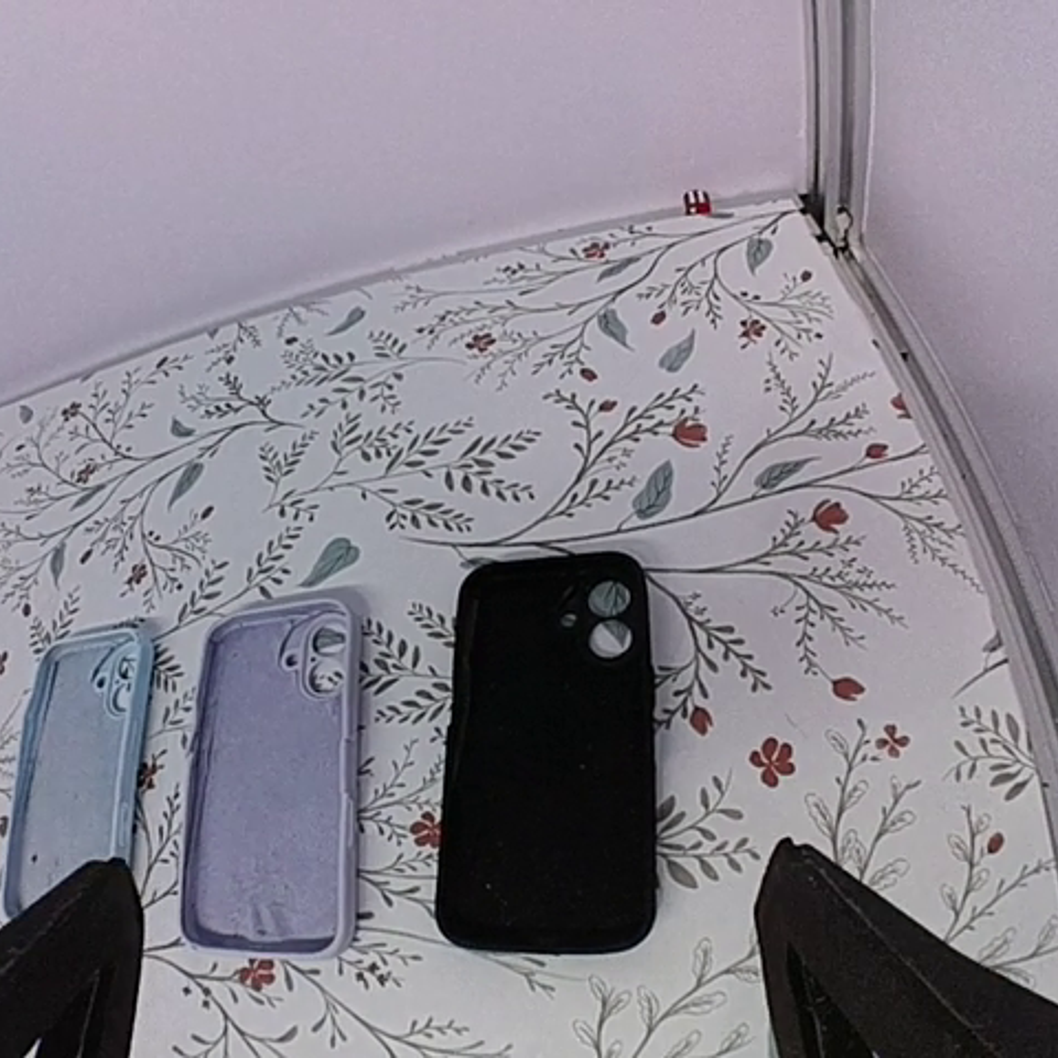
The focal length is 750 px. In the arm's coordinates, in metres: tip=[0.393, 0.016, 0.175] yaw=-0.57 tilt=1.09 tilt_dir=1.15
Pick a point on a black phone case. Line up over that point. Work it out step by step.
Black phone case: pixel (549, 754)
Going straight down, the gripper lands at: (585, 957)
Error right in the picture ≈ -0.006 m
Error up in the picture ≈ 0.074 m
Picture right, in the arm's axes = (cos(yaw), sin(yaw)) = (cos(-0.57), sin(-0.57)) = (0.842, -0.540)
Picture up, in the arm's axes = (-sin(yaw), cos(yaw)) = (0.540, 0.842)
Move = error right · picture right + error up · picture up = -0.006 · (0.842, -0.540) + 0.074 · (0.540, 0.842) = (0.035, 0.066) m
Goal = tip + move = (0.393, 0.016) + (0.035, 0.066) = (0.428, 0.082) m
Length of the move = √(0.035² + 0.066²) = 0.075 m
Lined up to begin with (within 0.02 m)? 0.075 ≥ 0.02, so no
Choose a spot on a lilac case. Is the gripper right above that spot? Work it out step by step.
Lilac case: pixel (270, 827)
Going straight down, the gripper lands at: (585, 957)
Error right in the picture ≈ -0.119 m
Error up in the picture ≈ 0.057 m
Picture right, in the arm's axes = (cos(yaw), sin(yaw)) = (cos(-0.57), sin(-0.57)) = (0.842, -0.540)
Picture up, in the arm's axes = (-sin(yaw), cos(yaw)) = (0.540, 0.842)
Move = error right · picture right + error up · picture up = -0.119 · (0.842, -0.540) + 0.057 · (0.540, 0.842) = (-0.069, 0.112) m
Goal = tip + move = (0.393, 0.016) + (-0.069, 0.112) = (0.324, 0.128) m
Length of the move = √((-0.069)² + 0.112²) = 0.132 m
Lined up (within 0.02 m)? 0.132 ≥ 0.02, so no
